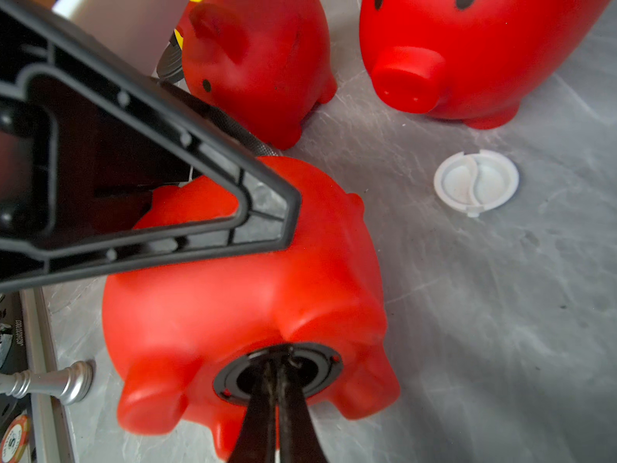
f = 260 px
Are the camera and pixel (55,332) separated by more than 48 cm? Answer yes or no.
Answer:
no
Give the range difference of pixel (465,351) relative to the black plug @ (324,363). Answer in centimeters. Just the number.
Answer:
4.0
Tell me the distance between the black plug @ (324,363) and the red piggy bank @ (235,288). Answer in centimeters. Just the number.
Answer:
4.0
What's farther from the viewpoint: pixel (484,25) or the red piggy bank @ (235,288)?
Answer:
pixel (484,25)
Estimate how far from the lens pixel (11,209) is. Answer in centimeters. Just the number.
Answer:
5.2
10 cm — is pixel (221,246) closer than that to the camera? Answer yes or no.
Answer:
yes
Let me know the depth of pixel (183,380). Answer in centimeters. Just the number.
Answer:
6.9
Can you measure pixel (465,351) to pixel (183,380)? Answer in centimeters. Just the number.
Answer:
12.0
